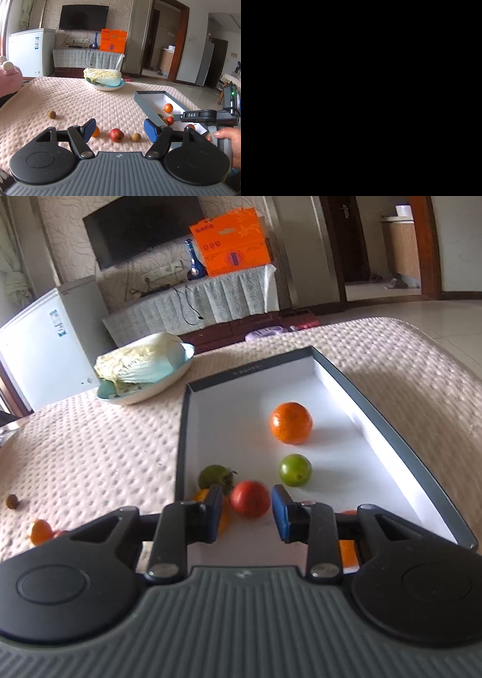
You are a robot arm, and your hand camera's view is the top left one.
So how far away from us is the brown longan at (135,137) in this picture? Roughly is fine. Tell me briefly.
Answer: Approximately 11 inches.
Please report the distance between the lens and the red fruit at (116,135). Roughly is fine. Tell me briefly.
Answer: 10 inches, roughly.
So how far away from us is the box at (141,102) in this picture? Roughly is fine. Tell me briefly.
Answer: I'd say 17 inches.
Let me know whether the red fruit at (116,135) exceeds 1 inch in width. (yes/no)
Answer: Yes.
